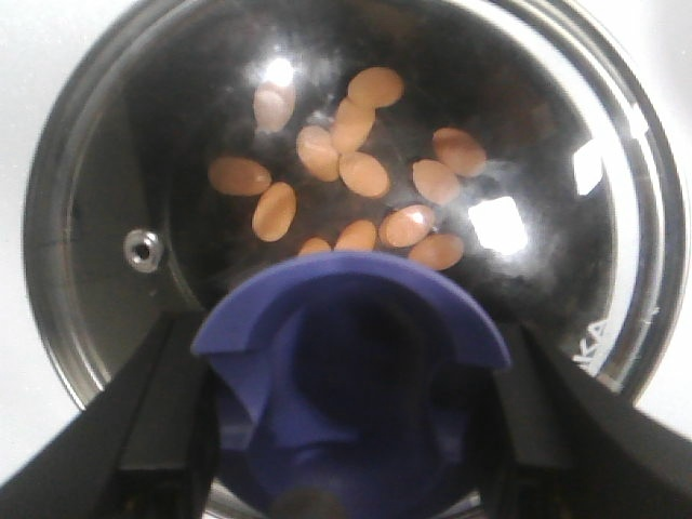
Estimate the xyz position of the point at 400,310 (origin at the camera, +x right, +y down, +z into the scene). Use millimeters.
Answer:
(10, 14, 96)

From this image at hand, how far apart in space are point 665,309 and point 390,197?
0.12m

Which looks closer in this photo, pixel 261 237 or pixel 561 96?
pixel 561 96

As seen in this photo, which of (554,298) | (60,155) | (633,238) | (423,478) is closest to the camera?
(423,478)

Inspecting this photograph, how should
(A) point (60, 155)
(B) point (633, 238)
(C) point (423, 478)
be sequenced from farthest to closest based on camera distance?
(B) point (633, 238) > (A) point (60, 155) > (C) point (423, 478)

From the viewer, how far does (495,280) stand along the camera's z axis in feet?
0.80

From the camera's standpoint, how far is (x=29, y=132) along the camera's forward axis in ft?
0.76

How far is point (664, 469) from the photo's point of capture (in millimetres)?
66

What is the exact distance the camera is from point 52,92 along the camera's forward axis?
9.06 inches

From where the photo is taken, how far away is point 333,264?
0.280 feet

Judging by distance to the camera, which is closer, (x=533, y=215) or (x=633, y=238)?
(x=633, y=238)

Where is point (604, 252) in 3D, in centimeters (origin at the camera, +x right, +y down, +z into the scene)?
(10.6, 0.7, 22.0)

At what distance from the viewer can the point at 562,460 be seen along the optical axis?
0.08 meters

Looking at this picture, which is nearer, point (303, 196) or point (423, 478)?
point (423, 478)

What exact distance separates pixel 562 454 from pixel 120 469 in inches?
2.50

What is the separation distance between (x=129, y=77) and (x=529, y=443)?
167 mm

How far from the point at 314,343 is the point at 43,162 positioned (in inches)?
4.40

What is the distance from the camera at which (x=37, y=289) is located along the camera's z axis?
0.16 metres

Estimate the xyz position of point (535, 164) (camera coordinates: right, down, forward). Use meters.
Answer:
(0.082, -0.031, 0.230)

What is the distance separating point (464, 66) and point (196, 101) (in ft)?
0.37

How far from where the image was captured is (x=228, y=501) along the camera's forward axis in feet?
0.54

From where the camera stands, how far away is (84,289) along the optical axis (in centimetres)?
16.8

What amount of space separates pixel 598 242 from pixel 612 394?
0.507 ft
